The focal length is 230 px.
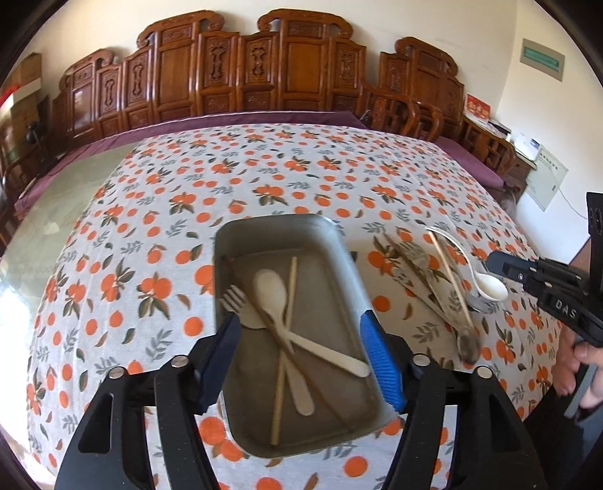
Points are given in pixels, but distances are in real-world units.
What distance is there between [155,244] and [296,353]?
0.741 feet

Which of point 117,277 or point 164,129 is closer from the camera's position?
point 117,277

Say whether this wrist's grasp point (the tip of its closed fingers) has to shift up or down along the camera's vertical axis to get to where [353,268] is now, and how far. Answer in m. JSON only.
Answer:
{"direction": "up", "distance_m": 0.024}

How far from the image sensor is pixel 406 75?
38.90 inches

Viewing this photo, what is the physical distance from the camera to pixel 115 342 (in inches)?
6.84

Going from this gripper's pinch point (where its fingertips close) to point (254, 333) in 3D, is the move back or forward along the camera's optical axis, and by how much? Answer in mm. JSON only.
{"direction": "forward", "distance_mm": 76}

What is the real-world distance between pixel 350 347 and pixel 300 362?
0.051 meters

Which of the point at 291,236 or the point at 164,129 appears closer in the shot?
the point at 291,236

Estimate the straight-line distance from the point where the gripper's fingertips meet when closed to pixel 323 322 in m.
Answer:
0.097

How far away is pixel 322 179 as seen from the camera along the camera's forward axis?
15.46 inches

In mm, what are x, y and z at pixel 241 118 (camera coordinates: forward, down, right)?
(929, -648, -280)

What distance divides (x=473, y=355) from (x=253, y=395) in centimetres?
24.5

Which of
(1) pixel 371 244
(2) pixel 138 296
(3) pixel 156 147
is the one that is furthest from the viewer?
(3) pixel 156 147

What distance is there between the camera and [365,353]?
0.199 m

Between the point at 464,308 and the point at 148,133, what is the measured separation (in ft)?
4.340

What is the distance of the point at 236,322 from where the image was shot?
4.42 inches

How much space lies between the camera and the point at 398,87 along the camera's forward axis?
1040 mm

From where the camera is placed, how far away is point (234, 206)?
324 mm

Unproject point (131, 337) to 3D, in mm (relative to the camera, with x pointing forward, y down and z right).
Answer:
(182, 84, -176)

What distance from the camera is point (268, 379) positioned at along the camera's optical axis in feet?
0.589

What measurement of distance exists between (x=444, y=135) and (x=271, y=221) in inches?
64.38

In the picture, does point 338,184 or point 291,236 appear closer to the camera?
point 291,236

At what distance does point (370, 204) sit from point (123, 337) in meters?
0.385

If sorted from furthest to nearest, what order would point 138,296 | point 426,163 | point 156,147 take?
point 426,163 → point 156,147 → point 138,296

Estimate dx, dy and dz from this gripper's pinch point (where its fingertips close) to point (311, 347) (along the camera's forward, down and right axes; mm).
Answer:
(67, 47, 10)

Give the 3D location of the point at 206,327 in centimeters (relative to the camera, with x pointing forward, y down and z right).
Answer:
(20.5, 6.9, -9.2)

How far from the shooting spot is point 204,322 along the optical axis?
0.683ft
